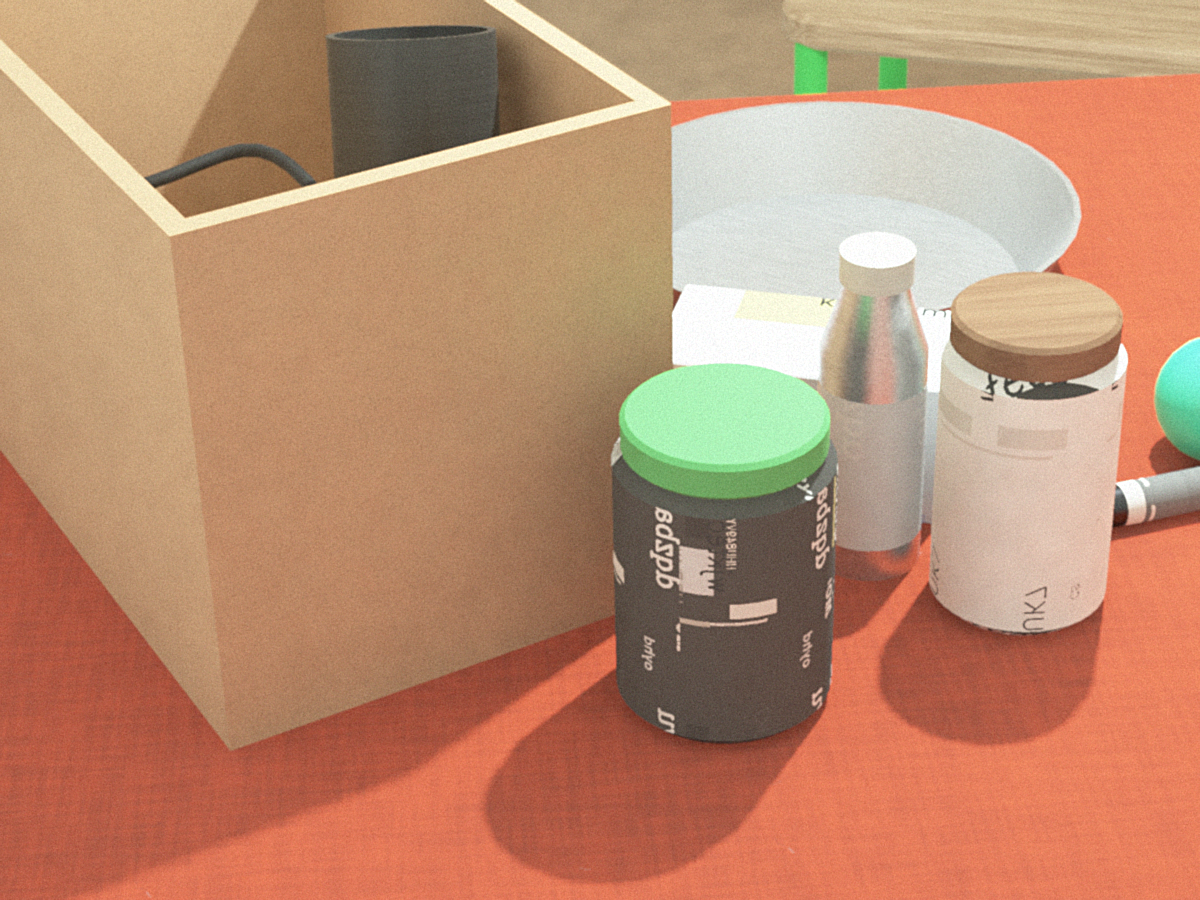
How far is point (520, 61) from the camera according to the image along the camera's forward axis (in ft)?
3.49

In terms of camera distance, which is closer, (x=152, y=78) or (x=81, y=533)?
(x=81, y=533)

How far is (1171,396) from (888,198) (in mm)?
287

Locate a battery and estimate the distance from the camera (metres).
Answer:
(1156, 497), 1.127 metres

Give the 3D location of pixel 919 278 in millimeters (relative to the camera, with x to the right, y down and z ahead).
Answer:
(159, -86, 1323)

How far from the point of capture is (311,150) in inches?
49.47

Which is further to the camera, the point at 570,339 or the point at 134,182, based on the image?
the point at 570,339

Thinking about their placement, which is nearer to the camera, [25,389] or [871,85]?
[25,389]

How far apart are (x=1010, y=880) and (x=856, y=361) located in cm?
22.3

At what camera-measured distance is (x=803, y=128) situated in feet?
4.61

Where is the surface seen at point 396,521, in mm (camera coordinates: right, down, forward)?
(-77, 27, 1006)

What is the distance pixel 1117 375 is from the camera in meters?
1.02

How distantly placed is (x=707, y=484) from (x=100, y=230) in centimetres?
24.1

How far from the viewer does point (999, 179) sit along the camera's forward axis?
4.475 ft

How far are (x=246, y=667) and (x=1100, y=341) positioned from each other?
1.133 feet

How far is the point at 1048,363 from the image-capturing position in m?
1.00

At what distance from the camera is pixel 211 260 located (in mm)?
913

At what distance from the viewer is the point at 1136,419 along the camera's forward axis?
121.0cm
